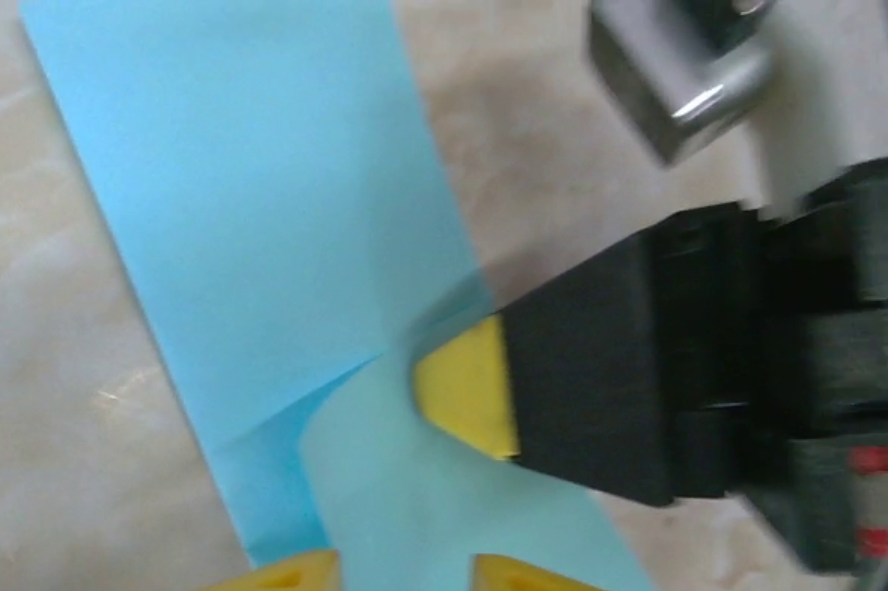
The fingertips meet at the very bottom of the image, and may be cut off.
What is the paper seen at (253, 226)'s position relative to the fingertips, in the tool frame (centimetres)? 3.8 to the left, 3.9 up, 7.7 forward
